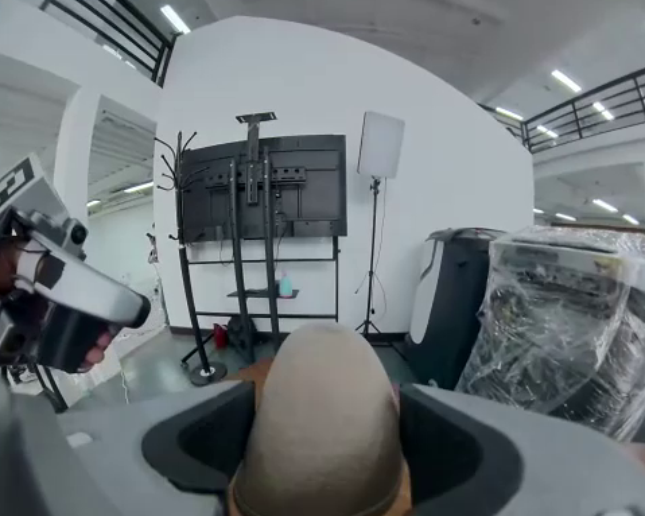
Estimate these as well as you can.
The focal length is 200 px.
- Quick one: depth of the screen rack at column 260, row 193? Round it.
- The screen rack at column 260, row 193 lies at roughly 4 ft from the camera.
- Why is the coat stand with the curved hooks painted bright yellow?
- The coat stand isn't yellow; it's black.
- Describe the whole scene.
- This is a wide-angle view of a bright indoor space with white walls, strip lights and black railings up high. A large screen on a stand faces the wall, with a coat stand and a panel light on a tripod nearby, and plastic-wrapped equipment sits on the right. Grey gripper parts and a rounded beige shape fill the foreground.
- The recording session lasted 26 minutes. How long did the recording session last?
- 26 minutes
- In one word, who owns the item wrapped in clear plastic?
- Unknown
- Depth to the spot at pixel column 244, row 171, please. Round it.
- The camera is separated from the spot at pixel column 244, row 171 by 4 ft.
